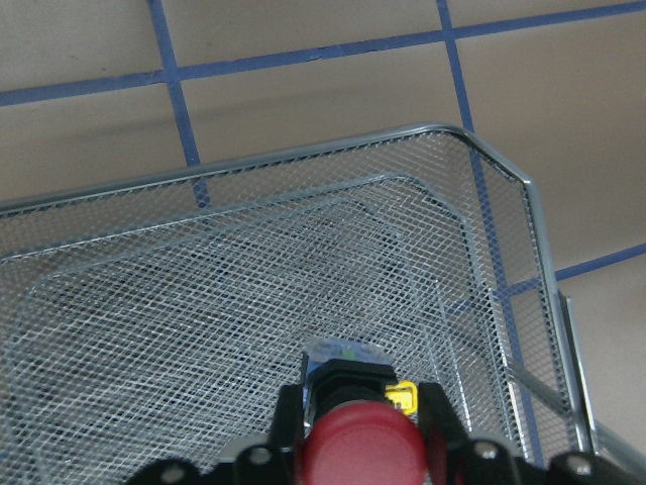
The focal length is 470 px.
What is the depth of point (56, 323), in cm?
32.1
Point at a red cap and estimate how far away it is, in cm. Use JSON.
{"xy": [364, 444], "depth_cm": 12.7}
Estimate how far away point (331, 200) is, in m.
0.38
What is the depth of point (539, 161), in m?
0.44
